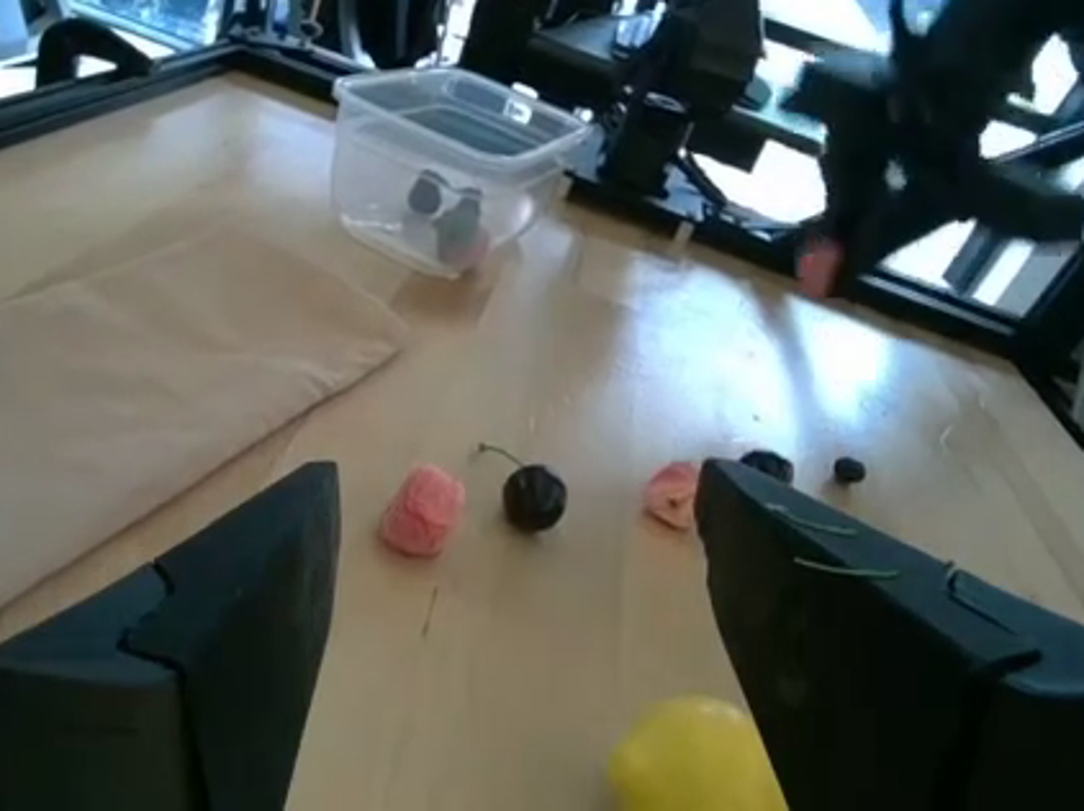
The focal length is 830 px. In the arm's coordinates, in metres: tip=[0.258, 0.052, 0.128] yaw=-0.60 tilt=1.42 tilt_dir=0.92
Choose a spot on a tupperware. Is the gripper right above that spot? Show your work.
Tupperware: pixel (450, 145)
Going straight down, the gripper lands: below the image
Error right in the image: about 0.013 m
Error up in the image: about 0.360 m
Image right, in the arm's axes = (cos(yaw), sin(yaw)) = (cos(-0.60), sin(-0.60)) = (0.825, -0.565)
Image up, in the arm's axes = (-sin(yaw), cos(yaw)) = (0.565, 0.825)
Move = error right * image right + error up * image up = 0.013 * (0.825, -0.565) + 0.360 * (0.565, 0.825) = (0.214, 0.290) m
Target = tip + move = (0.258, 0.052) + (0.214, 0.290) = (0.472, 0.342) m
Distance to move = sqrt(0.214^2 + 0.290^2) = 0.360 m
Lined up (within 0.02 m)? 0.360 >= 0.02, so no
